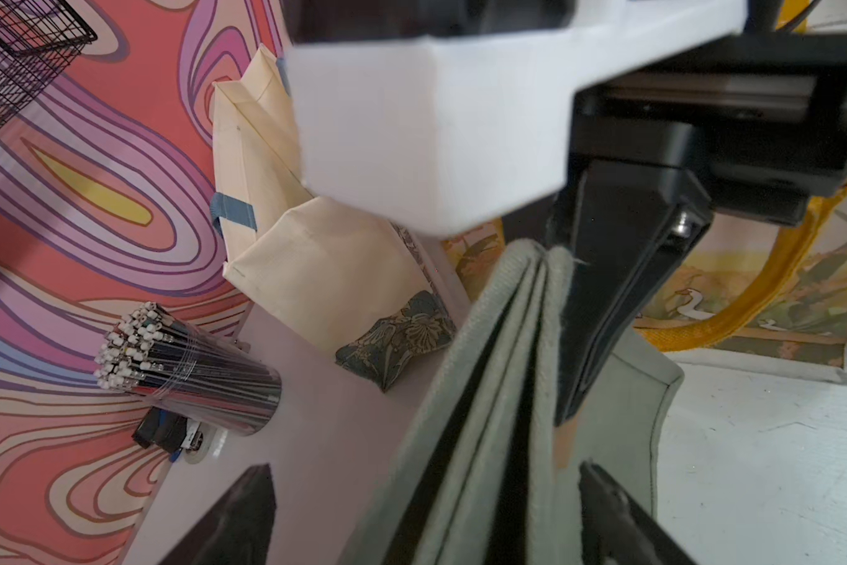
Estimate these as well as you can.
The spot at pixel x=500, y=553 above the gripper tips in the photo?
No.

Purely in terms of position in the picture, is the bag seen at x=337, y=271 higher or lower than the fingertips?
In the picture, the bag seen at x=337, y=271 appears higher than the fingertips.

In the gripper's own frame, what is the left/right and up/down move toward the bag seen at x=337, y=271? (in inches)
It's 2.7 in left and 3.2 in down.

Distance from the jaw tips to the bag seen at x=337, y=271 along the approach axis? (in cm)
I'd say 24.1 cm.

